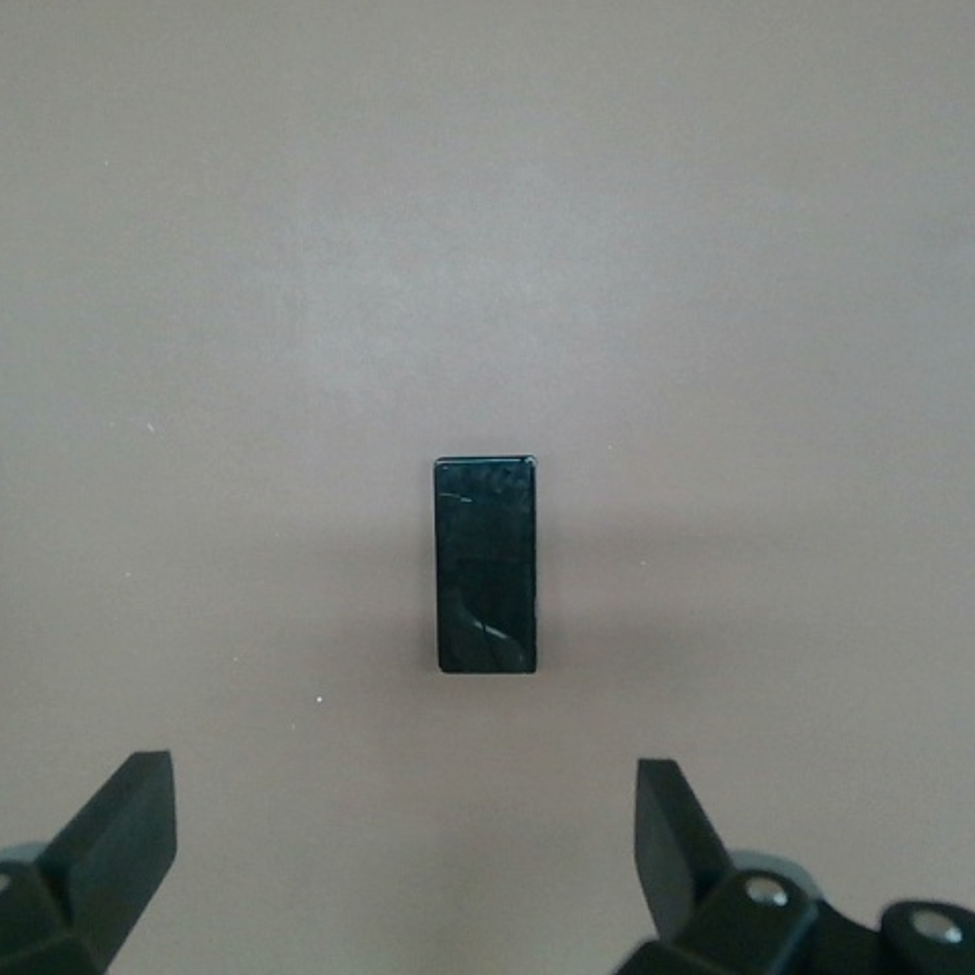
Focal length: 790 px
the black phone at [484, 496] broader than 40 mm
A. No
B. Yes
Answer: B
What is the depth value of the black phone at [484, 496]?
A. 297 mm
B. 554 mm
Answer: B
